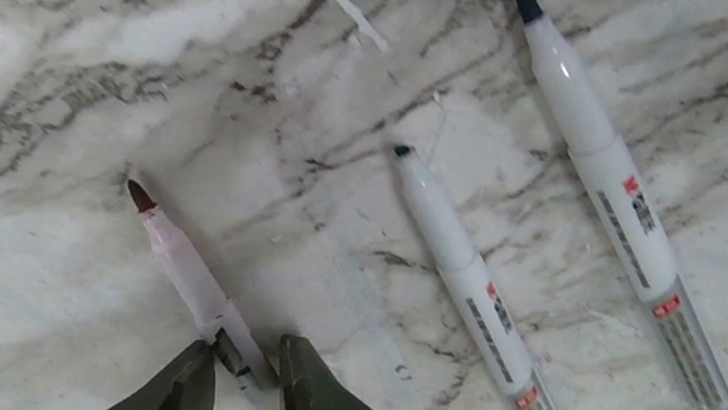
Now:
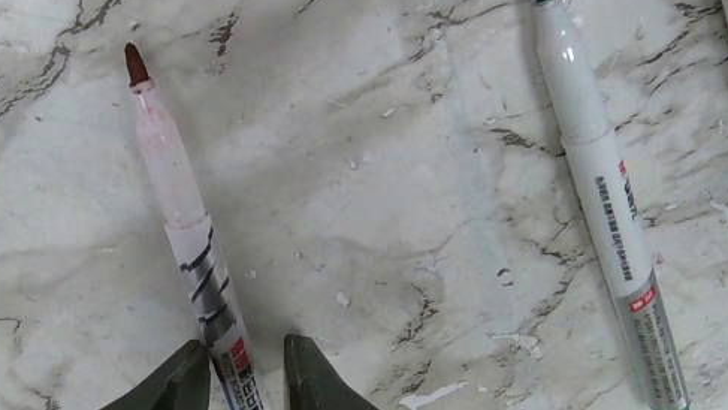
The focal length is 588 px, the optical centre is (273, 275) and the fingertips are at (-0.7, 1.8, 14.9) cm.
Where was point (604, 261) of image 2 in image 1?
[488, 363]
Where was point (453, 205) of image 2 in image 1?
[347, 314]
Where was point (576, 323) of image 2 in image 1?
out of view
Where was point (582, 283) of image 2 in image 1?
[477, 377]
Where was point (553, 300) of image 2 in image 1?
[452, 391]
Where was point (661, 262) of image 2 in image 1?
[550, 360]
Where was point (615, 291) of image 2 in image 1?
[502, 388]
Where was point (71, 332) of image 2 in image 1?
out of view
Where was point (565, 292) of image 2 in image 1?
[462, 385]
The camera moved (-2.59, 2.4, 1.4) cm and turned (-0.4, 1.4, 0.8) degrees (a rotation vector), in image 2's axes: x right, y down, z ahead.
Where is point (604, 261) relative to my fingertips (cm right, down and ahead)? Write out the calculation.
Same point in image 1: (488, 363)
Lens distortion: small
Without the rotation = (488, 363) rotated by (0.4, -1.4, -0.8) degrees = (473, 355)
Disparity in x = 473 - 604 = -131 px
Pixels from centre = 473 - 273 = 200 px
Depth = (focal length * move right - pixels from centre * move ahead) / disparity = (588 * (-2.59) - 200 * 1.4) / (-131) = (-1522.92 - 280) / (-131) = -1802.92 / (-131) = 13.8 cm
Right of the camera = (x - centre x) * depth / focal length = (604 - 273) * 13.8 / 588 = 7.8 cm
Down from the camera = (y - centre y) * depth / focal length = (261 - 275) * 13.8 / 588 = -0.3 cm
Offset = (right, down, depth) - fingertips = (7.8, -0.3, 13.8) - (-0.7, 1.8, 14.9) = (8.5, -2.1, -1.1) cm
Between the fingers? no
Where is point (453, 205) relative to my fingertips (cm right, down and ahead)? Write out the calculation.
Same point in image 1: (347, 314)
Lens distortion: small
Without the rotation = (347, 314) rotated by (0.4, -1.4, -0.8) degrees = (333, 309)
Disparity in x = 333 - 453 = -120 px
Pixels from centre = 333 - 273 = 60 px
Depth = (focal length * move right - pixels from centre * move ahead) / disparity = (588 * (-2.59) - 60 * 1.4) / (-120) = (-1522.92 - 84) / (-120) = -1606.92 / (-120) = 13.4 cm
Right of the camera = (x - centre x) * depth / focal length = (453 - 273) * 13.4 / 588 = 4.1 cm
Down from the camera = (y - centre y) * depth / focal length = (205 - 275) * 13.4 / 588 = -1.6 cm
Offset = (right, down, depth) - fingertips = (4.1, -1.6, 13.4) - (-0.7, 1.8, 14.9) = (4.8, -3.4, -1.5) cm
Between the fingers? no
